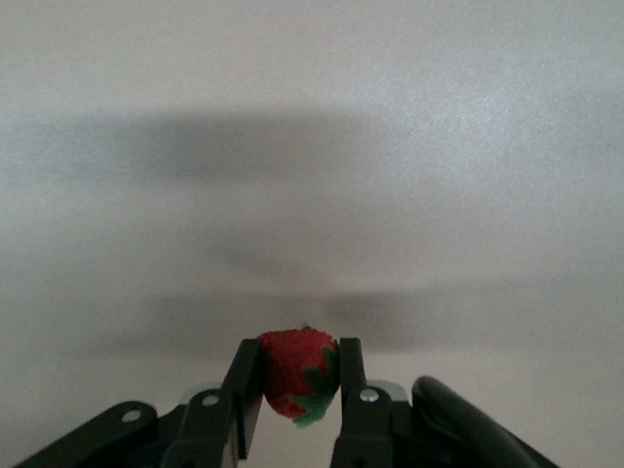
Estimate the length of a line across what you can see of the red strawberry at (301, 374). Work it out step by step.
Real size ≈ 3.3 cm
Edge pixels: (297, 330), (306, 425)
Size in pixels = sqrt((306 - 297)^2 + (425 - 330)^2) = 95 px
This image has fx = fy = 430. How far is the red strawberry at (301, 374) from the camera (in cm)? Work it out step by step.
Depth = focal length * real size / size in pixels = 430 * 3.3 / 95 = 14.9 cm
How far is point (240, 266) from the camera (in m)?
0.203
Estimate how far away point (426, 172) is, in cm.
19.4
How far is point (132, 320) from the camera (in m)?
0.209
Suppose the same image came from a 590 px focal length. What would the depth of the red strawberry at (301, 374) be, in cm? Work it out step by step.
Depth = focal length * real size / size in pixels = 590 * 3.3 / 95 = 20.5 cm
